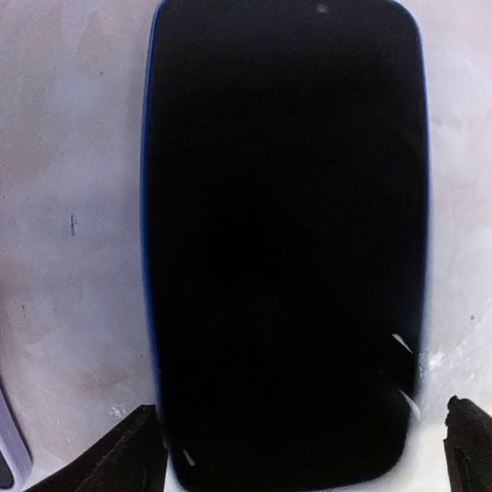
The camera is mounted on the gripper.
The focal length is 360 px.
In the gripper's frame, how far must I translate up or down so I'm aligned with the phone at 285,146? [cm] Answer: You'd move 7.0 cm up.
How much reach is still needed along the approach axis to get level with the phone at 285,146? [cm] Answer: 3.2 cm ahead.
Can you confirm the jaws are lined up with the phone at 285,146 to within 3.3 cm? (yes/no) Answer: No
